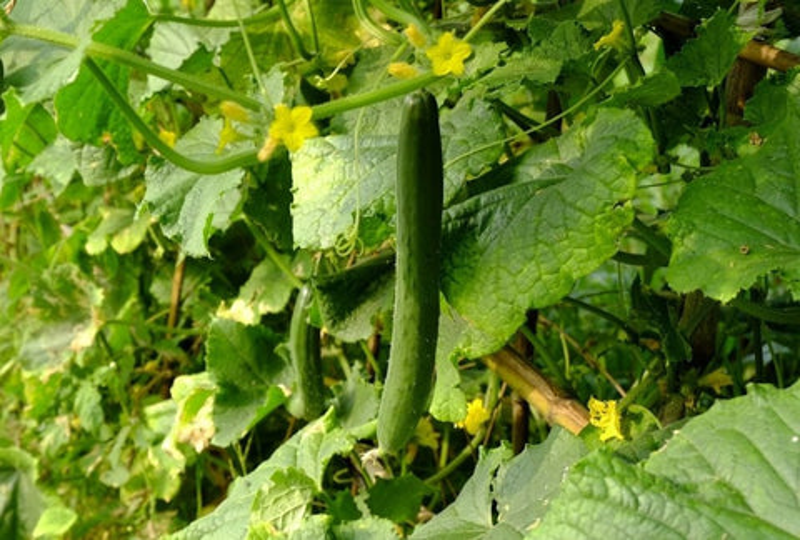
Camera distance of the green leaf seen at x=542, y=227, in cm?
Maybe 97.8 cm.

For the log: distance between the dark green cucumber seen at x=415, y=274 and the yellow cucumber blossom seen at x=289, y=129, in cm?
It comes to 13.7 cm.

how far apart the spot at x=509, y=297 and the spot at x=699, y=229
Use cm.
Close to 12.6 cm.

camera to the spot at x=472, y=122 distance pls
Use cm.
The camera is 107.3 cm from the spot at x=472, y=122.

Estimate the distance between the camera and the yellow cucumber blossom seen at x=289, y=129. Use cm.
I'd say 103.0 cm.

